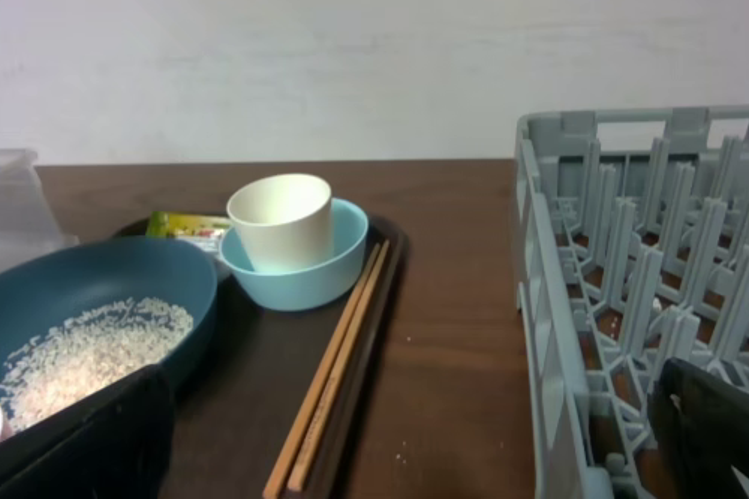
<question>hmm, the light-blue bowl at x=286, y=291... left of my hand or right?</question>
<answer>left</answer>
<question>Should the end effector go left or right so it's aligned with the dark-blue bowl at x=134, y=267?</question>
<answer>left</answer>
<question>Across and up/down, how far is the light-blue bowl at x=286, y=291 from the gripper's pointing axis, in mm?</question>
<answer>88 to the left and 119 down</answer>
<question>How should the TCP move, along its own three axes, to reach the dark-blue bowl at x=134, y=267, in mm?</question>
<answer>228 to the left, 127 down and 280 forward</answer>
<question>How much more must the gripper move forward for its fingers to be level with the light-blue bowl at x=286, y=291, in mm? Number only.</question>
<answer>232</answer>
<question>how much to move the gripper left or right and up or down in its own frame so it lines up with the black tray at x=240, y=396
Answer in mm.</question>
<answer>107 to the left and 157 down</answer>
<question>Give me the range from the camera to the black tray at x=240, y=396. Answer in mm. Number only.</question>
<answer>312</answer>
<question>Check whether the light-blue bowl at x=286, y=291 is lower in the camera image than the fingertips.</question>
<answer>no</answer>
